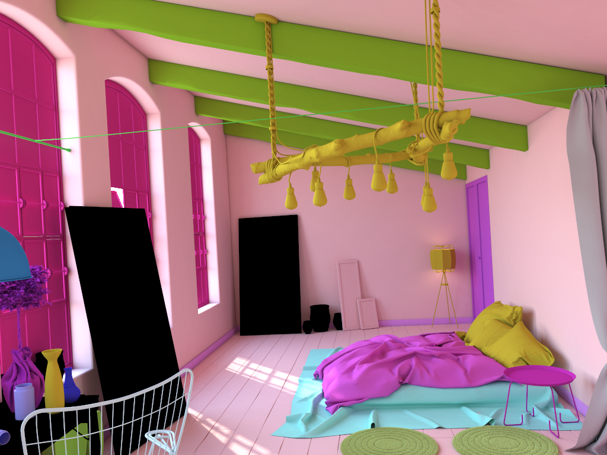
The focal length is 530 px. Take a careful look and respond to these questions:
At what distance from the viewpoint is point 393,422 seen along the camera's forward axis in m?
4.97

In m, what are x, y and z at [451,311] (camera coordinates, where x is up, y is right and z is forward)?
(-1.45, 2.75, 9.78)

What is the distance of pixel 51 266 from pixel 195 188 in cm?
436

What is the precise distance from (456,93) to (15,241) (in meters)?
4.34

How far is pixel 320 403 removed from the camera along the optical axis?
223 inches

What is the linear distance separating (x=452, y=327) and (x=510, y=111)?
485cm

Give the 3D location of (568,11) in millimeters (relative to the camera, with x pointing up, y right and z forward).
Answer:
(1356, 1619, 3209)

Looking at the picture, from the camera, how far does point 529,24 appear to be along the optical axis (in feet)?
11.5

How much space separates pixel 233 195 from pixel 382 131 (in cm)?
714

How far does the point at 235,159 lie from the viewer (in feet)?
33.5

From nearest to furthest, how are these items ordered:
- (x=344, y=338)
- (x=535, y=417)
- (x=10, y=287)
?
(x=10, y=287)
(x=535, y=417)
(x=344, y=338)

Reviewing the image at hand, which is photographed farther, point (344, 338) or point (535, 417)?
point (344, 338)

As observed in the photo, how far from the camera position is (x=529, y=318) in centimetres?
640

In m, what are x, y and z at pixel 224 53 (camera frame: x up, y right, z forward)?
(1.93, -0.84, 5.62)

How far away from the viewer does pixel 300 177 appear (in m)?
10.1

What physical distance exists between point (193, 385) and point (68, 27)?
14.0ft

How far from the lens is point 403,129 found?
322cm

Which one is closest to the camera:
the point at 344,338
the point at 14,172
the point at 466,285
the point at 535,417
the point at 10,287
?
the point at 10,287

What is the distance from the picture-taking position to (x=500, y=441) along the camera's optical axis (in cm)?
434

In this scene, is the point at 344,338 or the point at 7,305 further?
the point at 344,338

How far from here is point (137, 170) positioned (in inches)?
259

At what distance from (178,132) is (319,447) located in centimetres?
487

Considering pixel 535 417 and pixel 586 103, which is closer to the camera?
pixel 586 103
